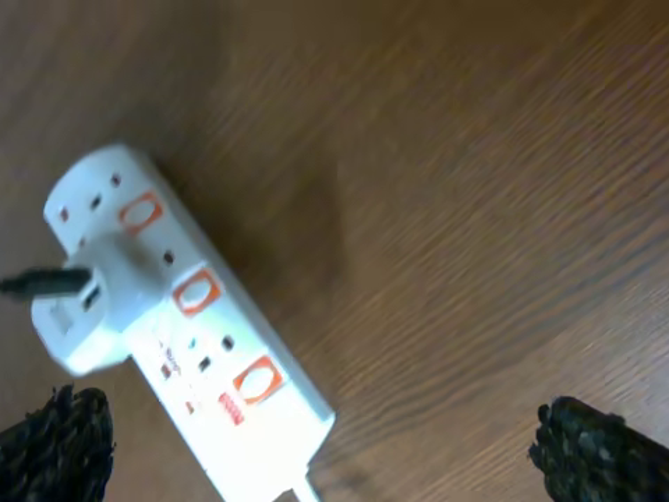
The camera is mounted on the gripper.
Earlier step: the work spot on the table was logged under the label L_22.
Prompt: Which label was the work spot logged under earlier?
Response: L_22

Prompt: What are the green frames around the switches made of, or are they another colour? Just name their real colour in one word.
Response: Orange

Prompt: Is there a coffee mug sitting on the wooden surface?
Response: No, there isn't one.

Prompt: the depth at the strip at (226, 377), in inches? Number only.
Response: 8.6

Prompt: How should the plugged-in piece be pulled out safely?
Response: Grip the white body firmly and pull it straight out, rather than tugging on the dark cable.

